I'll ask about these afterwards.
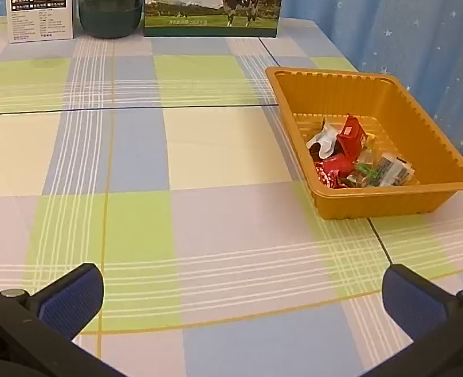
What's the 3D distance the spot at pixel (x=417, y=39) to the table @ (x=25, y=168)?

968 millimeters.

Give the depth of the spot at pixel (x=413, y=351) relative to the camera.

70 millimeters.

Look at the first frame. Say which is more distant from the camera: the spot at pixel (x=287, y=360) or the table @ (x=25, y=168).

The table @ (x=25, y=168).

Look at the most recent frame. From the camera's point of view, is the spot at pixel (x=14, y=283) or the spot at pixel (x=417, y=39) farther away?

The spot at pixel (x=417, y=39).

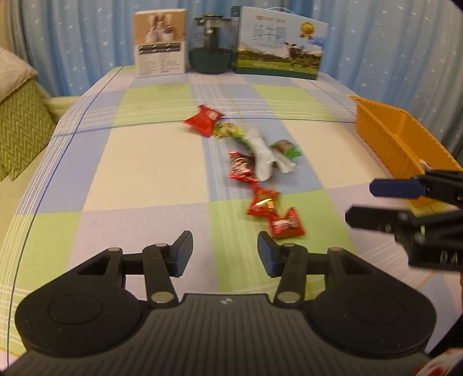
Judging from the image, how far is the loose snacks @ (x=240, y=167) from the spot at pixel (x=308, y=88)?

420 millimeters.

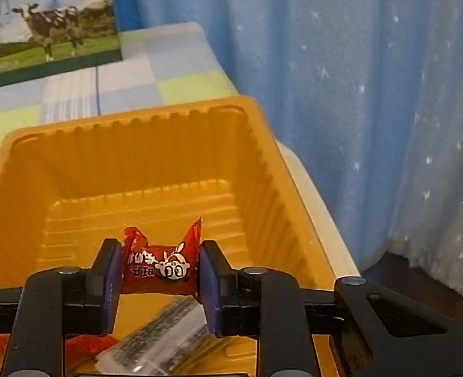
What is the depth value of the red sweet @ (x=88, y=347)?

244 millimeters.

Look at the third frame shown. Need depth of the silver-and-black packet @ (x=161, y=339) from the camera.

246 millimeters.

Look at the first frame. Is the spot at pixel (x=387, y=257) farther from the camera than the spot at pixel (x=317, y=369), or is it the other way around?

The spot at pixel (x=387, y=257).

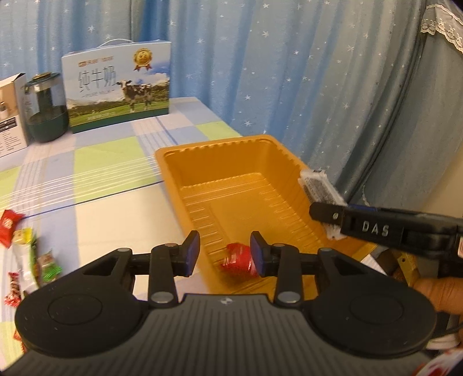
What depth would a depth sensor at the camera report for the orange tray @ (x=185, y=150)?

323 millimeters.

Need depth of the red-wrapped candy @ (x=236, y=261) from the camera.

227 millimeters.

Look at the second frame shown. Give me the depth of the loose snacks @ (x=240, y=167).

250 millimeters.

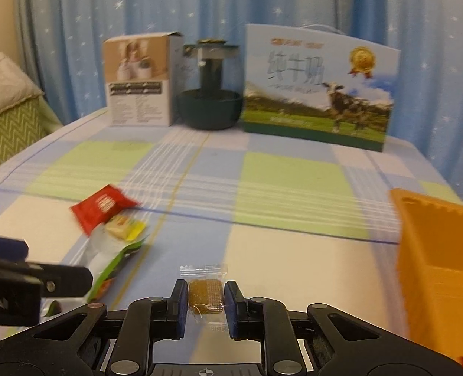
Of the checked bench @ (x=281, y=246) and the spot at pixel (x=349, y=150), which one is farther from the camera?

The spot at pixel (x=349, y=150).

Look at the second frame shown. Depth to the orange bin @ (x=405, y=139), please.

383 millimeters.

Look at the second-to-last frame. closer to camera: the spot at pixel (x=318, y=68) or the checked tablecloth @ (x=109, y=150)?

The checked tablecloth @ (x=109, y=150).

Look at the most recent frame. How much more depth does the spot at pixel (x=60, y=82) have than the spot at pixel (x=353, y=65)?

680 millimeters.

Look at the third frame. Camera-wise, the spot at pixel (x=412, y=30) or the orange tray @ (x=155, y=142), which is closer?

The orange tray @ (x=155, y=142).

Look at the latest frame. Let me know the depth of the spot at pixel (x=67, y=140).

468 millimeters.

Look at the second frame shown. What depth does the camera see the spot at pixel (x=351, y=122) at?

411 millimeters.

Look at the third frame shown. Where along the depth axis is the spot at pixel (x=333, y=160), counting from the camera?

936 millimeters.

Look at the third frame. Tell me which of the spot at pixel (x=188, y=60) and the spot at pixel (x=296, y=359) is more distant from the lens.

The spot at pixel (x=188, y=60).

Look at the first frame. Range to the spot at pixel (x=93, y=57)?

707 millimeters.

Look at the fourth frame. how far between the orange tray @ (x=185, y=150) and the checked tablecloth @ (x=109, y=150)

194 millimeters.

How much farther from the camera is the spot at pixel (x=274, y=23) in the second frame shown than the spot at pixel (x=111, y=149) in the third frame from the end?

93 millimeters.

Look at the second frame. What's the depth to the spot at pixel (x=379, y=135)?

303 millimeters.

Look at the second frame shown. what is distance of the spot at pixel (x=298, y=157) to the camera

300 millimeters.

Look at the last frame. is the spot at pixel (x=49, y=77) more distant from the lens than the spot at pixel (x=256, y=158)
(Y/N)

Y.

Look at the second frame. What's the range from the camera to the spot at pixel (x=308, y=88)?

524 millimeters.

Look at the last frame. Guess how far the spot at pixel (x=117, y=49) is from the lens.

451 millimeters.

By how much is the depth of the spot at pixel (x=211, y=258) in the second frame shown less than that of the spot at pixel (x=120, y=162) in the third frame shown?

186 millimeters.

